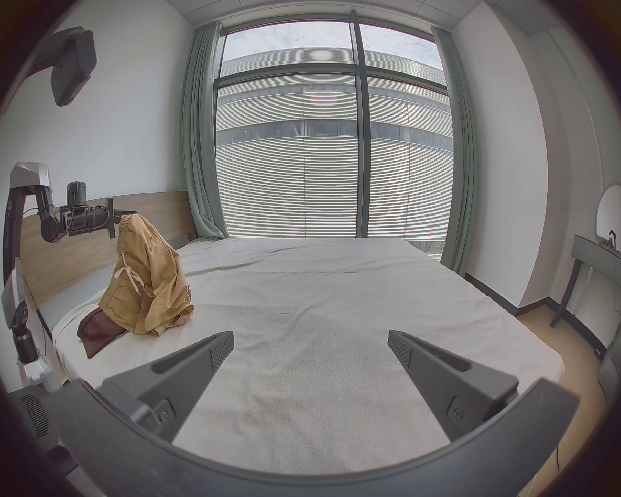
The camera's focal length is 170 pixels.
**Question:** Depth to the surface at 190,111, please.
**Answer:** 1.052 m.

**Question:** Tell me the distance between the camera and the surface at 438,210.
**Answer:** 1.354 m.

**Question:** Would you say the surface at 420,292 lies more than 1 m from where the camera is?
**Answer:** Nope.

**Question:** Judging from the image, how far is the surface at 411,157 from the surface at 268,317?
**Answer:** 1.637 m.

